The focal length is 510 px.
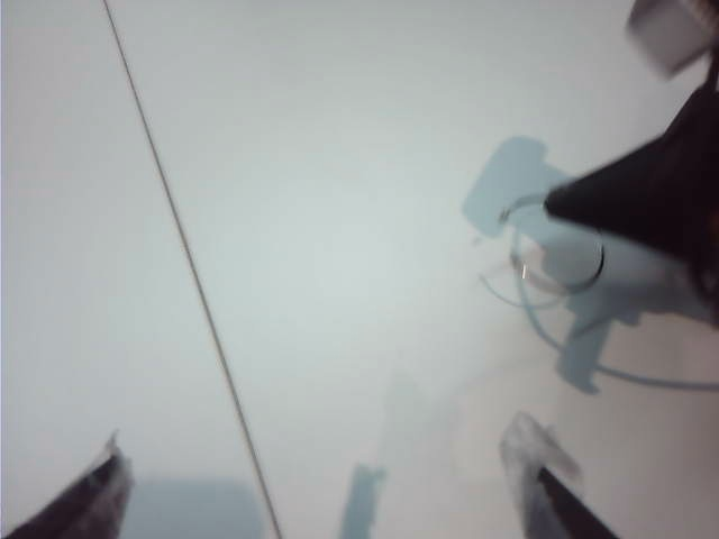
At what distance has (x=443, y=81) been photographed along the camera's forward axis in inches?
13.66

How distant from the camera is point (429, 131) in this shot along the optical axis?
325 mm

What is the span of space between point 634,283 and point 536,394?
92 mm

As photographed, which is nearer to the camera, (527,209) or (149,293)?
(149,293)

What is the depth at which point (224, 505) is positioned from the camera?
21.9 cm

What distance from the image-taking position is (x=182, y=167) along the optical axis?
297mm

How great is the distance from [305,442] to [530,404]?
4.34 inches

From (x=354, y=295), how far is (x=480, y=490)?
0.361ft

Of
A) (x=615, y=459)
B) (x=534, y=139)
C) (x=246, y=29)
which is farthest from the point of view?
(x=246, y=29)

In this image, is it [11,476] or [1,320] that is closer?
[11,476]

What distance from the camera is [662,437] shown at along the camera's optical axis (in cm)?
24.8

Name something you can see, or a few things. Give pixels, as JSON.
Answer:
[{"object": "hoop", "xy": [524, 271]}]

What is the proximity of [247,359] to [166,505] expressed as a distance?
70 millimetres

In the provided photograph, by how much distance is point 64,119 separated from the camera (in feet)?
1.001

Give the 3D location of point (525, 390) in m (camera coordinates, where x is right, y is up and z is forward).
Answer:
(0.077, -0.059, 0.253)

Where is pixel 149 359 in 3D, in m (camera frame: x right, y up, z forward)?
(-0.105, -0.043, 0.245)

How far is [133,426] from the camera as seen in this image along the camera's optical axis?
231mm

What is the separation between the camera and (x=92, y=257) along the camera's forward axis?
26.7 cm
